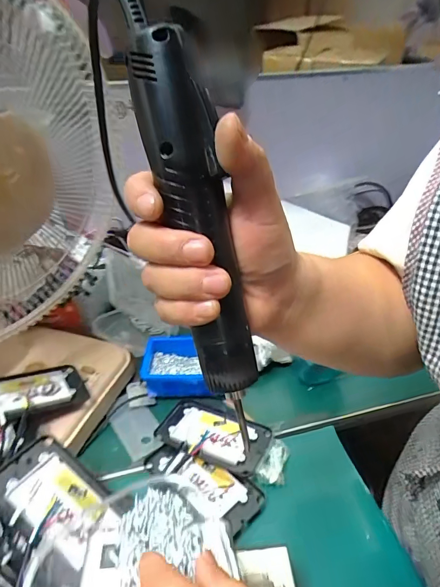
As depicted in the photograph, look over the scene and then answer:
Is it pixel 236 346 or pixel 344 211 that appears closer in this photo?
pixel 236 346

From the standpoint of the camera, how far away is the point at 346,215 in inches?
37.78

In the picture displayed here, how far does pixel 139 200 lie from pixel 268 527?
1.440 feet

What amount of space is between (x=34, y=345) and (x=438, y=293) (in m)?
0.637

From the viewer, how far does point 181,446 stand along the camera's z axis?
1.791 feet

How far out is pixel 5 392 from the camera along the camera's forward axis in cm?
53.5

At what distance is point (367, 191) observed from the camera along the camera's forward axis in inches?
41.71

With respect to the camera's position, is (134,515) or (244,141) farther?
(134,515)

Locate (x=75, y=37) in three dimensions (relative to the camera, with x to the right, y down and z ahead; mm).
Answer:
(-176, -313, 475)

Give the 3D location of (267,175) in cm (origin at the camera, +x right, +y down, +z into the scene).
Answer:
(2.4, -6.0, 19.9)

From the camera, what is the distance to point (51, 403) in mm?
537

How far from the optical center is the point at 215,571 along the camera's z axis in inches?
9.36

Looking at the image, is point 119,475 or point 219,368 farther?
point 119,475

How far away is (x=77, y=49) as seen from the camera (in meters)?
0.505

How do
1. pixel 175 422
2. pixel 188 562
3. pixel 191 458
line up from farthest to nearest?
pixel 175 422 > pixel 191 458 > pixel 188 562

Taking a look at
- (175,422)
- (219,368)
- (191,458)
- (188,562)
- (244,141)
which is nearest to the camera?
(244,141)

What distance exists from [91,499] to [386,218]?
1.398 ft

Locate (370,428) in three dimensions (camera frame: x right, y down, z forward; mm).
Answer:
(262, 235, 679)

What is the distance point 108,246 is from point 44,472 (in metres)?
0.503

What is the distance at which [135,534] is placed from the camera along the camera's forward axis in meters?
0.324

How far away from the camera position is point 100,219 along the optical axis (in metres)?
0.815

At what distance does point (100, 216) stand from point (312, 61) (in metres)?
0.911

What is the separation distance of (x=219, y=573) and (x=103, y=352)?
49.3 cm
